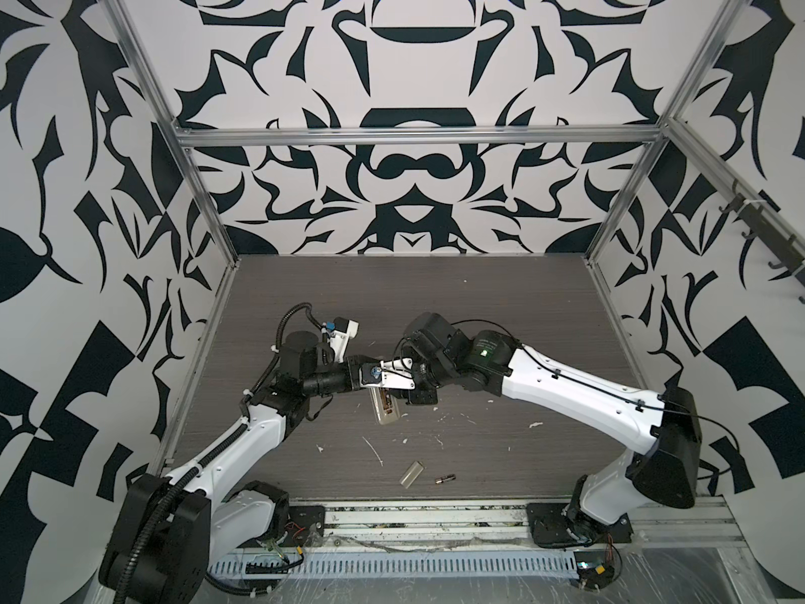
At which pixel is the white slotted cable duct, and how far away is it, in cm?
(257, 562), 73.8 cm
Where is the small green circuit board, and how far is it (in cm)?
(594, 569), 71.4 cm
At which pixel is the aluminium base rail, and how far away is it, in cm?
(380, 524), 76.5 cm
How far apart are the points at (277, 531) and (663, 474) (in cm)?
59.8
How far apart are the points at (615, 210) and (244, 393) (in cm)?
109.9
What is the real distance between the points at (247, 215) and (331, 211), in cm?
25.7
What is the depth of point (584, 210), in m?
1.14
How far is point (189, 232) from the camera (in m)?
1.05
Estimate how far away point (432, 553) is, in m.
0.72
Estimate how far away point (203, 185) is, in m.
1.05
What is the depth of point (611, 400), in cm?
45.5
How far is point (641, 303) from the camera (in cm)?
102.9
